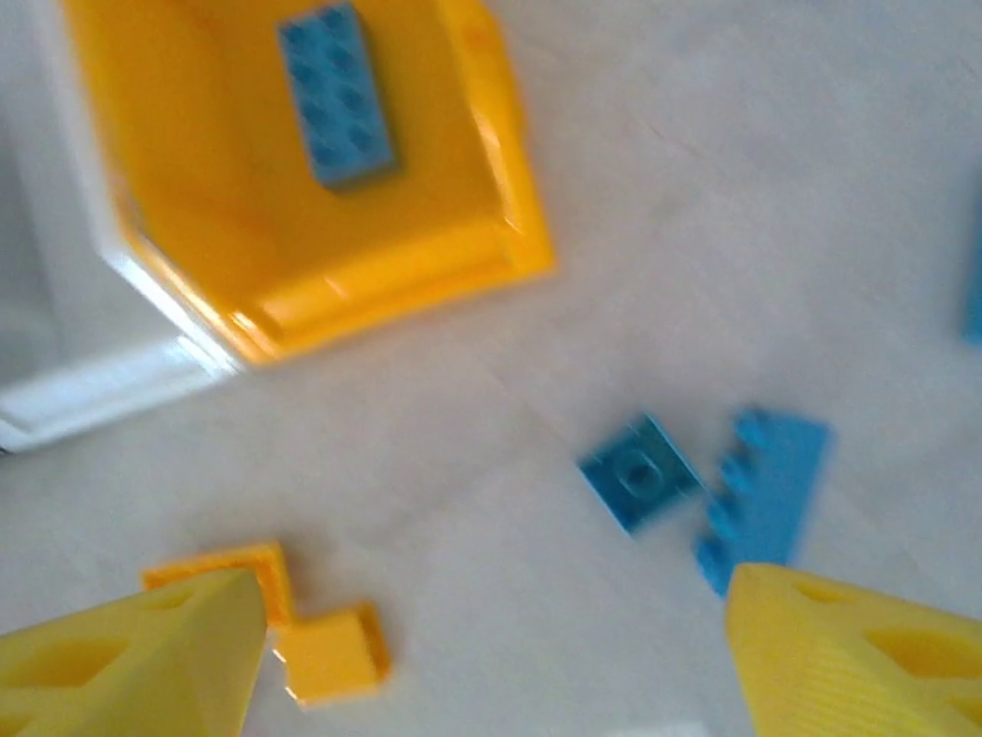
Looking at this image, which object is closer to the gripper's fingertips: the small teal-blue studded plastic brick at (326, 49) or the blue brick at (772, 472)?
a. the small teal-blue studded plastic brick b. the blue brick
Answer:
b
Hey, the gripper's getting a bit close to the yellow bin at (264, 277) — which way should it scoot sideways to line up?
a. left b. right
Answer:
a
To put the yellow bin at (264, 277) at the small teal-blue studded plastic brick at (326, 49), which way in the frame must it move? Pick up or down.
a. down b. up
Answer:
b
